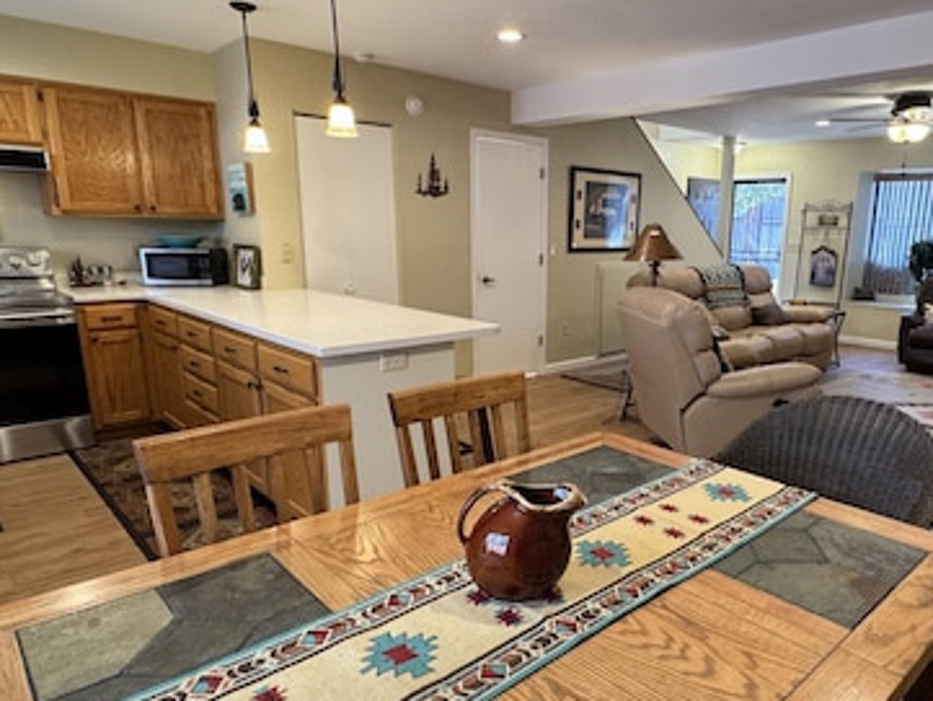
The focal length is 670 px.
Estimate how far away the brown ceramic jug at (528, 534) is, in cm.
104.7
